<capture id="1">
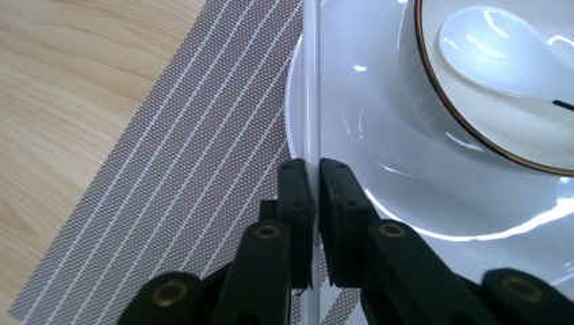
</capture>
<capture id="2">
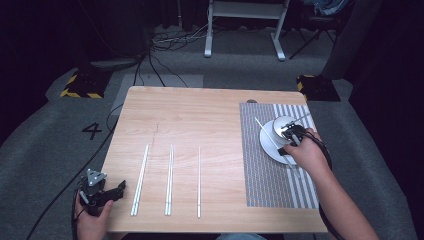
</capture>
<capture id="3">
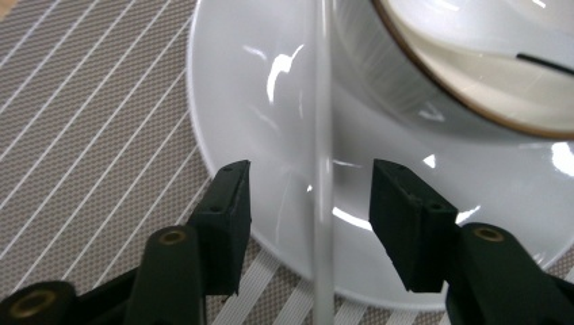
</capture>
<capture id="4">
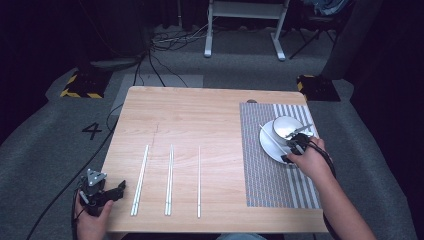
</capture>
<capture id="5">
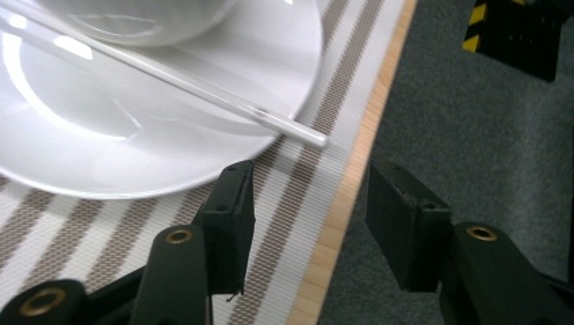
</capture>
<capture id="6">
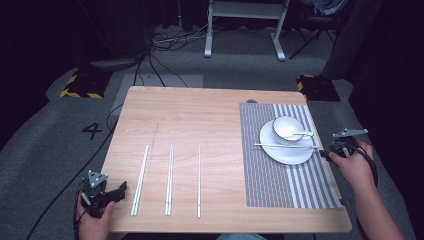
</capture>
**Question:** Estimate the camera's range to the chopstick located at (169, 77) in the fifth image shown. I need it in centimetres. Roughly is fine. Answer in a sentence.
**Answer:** The chopstick located at (169, 77) in the fifth image shown appears at a camera distance of 15 centimetres.

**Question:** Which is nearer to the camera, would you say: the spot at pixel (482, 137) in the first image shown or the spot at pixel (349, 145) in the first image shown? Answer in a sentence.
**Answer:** Comparing how far the spot at pixel (482, 137) in the first image shown and the spot at pixel (349, 145) in the first image shown are from the camera, the nearer is the spot at pixel (482, 137) in the first image shown.

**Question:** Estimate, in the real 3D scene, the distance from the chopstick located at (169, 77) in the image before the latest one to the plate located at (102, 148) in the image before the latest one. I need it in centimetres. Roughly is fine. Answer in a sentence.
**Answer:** Measured in 3D, the distance from the chopstick located at (169, 77) in the image before the latest one to the plate located at (102, 148) in the image before the latest one is 5 centimetres.

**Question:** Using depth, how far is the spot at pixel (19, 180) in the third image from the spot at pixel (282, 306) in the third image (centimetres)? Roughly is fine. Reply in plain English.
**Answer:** Straight-line distance, the spot at pixel (19, 180) in the third image to the spot at pixel (282, 306) in the third image: 13 centimetres.

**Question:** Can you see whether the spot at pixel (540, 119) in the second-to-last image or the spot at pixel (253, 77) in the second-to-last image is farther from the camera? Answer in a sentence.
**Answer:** Between the spot at pixel (540, 119) in the second-to-last image and the spot at pixel (253, 77) in the second-to-last image, the object deeper in the scene is the spot at pixel (540, 119) in the second-to-last image.

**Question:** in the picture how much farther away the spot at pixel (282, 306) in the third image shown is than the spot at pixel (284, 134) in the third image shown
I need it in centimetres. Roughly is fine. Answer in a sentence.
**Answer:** The spot at pixel (282, 306) in the third image shown is more remote from the camera than the spot at pixel (284, 134) in the third image shown by 3 centimetres.

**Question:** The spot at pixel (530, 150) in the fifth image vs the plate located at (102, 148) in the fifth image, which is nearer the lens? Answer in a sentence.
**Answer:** For the spot at pixel (530, 150) in the fifth image versus the plate located at (102, 148) in the fifth image, closer to the camera is the plate located at (102, 148) in the fifth image.

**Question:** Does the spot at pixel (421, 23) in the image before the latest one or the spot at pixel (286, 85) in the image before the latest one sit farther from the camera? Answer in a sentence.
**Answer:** Between the spot at pixel (421, 23) in the image before the latest one and the spot at pixel (286, 85) in the image before the latest one, the greater distance from the camera belongs to the spot at pixel (421, 23) in the image before the latest one.

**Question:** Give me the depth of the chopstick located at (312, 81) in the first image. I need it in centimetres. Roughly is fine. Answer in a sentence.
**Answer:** The chopstick located at (312, 81) in the first image lies at roughly 11 centimetres from the camera.

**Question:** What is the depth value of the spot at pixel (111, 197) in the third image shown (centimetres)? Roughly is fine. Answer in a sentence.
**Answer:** The spot at pixel (111, 197) in the third image shown has a depth from the camera of 13 centimetres.

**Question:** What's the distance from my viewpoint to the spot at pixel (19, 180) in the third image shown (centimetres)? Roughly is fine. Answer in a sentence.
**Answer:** In camera coordinates, the spot at pixel (19, 180) in the third image shown has a depth of 12 centimetres.

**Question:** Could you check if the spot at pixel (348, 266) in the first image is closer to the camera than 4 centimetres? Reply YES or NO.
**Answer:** NO

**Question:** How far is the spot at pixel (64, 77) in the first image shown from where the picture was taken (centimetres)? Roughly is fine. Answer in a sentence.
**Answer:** Measured from the camera, the spot at pixel (64, 77) in the first image shown is 19 centimetres away.

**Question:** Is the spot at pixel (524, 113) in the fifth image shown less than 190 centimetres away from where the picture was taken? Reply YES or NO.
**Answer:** YES

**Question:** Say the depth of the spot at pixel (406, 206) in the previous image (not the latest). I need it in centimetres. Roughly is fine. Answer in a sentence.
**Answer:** The spot at pixel (406, 206) in the previous image (not the latest) has a depth from the camera of 7 centimetres.

